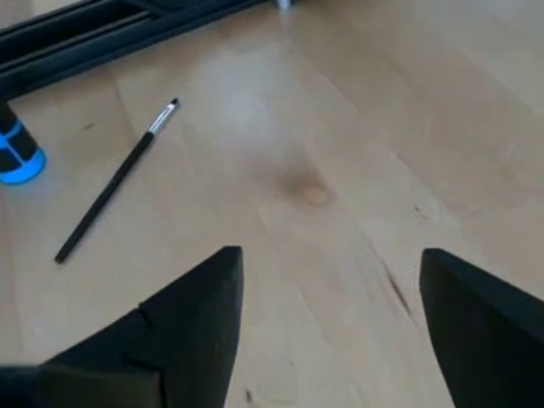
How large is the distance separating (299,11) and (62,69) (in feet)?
0.656

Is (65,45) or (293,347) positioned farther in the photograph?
(65,45)

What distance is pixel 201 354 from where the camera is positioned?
7.5cm

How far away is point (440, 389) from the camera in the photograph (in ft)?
0.709

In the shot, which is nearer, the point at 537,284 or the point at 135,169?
the point at 537,284

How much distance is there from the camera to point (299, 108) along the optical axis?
13.14 inches

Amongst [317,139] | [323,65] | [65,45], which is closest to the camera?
[317,139]

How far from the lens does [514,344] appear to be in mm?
69

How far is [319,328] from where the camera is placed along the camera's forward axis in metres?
0.242

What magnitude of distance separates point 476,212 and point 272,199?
0.116m

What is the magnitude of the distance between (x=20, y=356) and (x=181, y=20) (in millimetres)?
276

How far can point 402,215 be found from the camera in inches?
10.67

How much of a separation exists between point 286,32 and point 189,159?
14.4 centimetres

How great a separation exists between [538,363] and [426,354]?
0.568 ft

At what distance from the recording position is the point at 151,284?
271 mm

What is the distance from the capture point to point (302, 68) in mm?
359

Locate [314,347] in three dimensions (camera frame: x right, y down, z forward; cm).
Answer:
(2.1, 6.9, 23.7)

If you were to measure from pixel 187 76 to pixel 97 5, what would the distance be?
125mm

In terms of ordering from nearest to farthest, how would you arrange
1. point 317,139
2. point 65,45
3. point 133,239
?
point 133,239, point 317,139, point 65,45

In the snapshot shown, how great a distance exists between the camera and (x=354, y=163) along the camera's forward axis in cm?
29.8

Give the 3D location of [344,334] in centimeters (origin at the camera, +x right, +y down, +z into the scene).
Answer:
(3.6, 6.3, 23.8)

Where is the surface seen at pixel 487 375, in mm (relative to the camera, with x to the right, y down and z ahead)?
(35, 27, 77)

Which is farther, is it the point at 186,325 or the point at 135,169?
the point at 135,169
